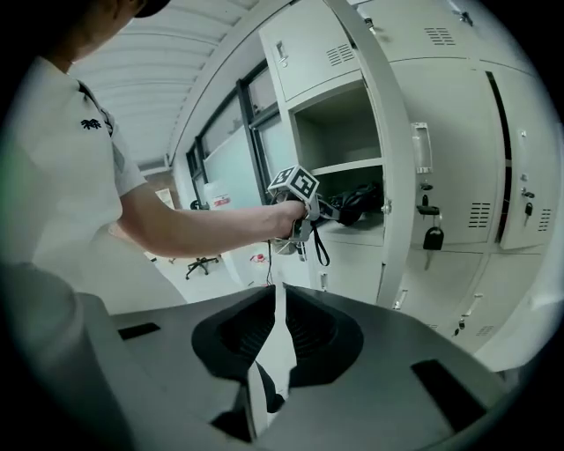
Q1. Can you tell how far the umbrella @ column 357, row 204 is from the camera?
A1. ~14.3 inches

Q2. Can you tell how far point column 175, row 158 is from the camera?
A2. ~109.4 inches

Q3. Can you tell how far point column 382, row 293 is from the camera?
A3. ~5.6 inches

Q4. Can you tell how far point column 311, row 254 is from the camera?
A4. ~19.8 inches

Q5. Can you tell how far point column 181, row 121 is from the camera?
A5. ~69.9 inches

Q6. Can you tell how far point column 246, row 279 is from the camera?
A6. ~62.7 inches

